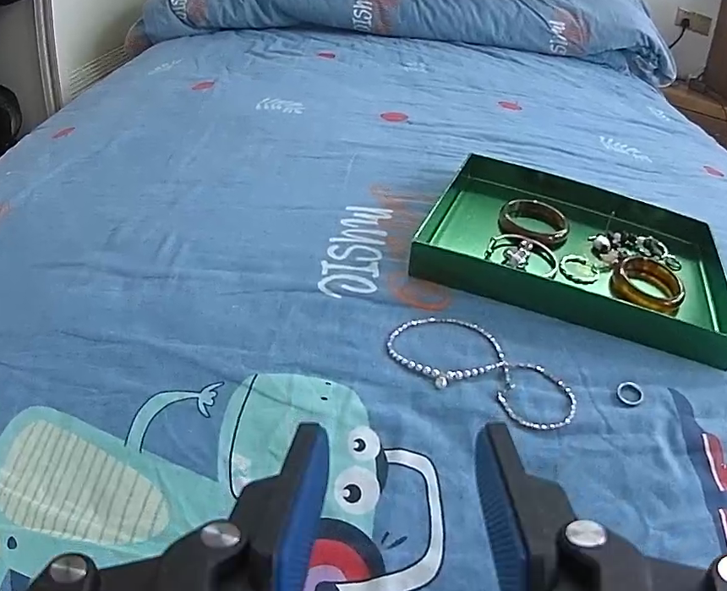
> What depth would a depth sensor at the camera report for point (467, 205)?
About 21.4 inches.
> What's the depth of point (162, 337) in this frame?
About 15.0 inches.
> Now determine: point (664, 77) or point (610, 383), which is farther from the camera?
Point (664, 77).
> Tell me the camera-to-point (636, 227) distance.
About 21.1 inches.
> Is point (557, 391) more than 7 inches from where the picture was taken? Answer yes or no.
Yes.
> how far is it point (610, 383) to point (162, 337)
About 13.5 inches.
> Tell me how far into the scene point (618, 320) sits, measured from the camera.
About 15.1 inches.
